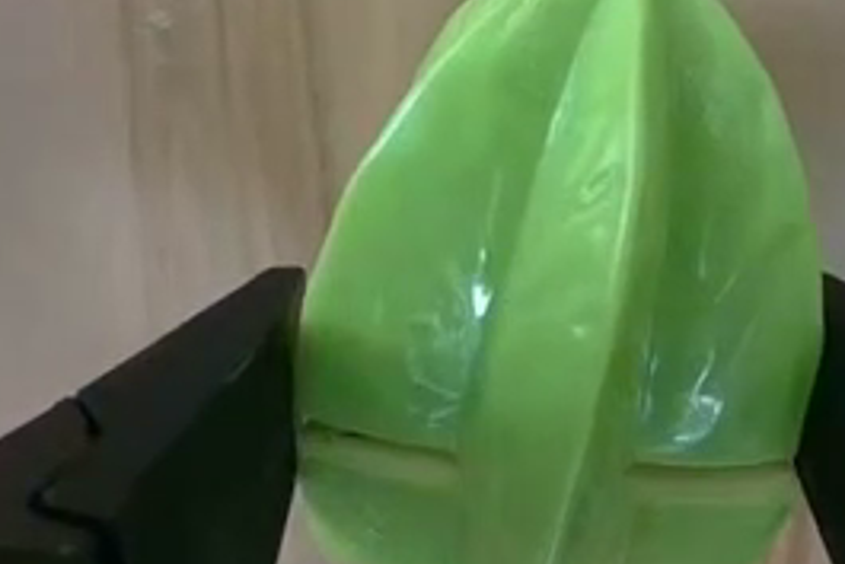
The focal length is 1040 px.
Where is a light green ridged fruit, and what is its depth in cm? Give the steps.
Pixel: (556, 278)
Opposite edges: (297, 440), (805, 187)
Size in the image = sqrt((805 - 297)^2 + (440 - 187)^2) = 568 px
Physical size: about 5.1 cm
Distance = focal length * physical size / size in the image = 1040 * 5.1 / 568 = 9.3 cm
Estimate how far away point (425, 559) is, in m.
0.095
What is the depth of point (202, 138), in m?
0.121
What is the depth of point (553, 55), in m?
0.088
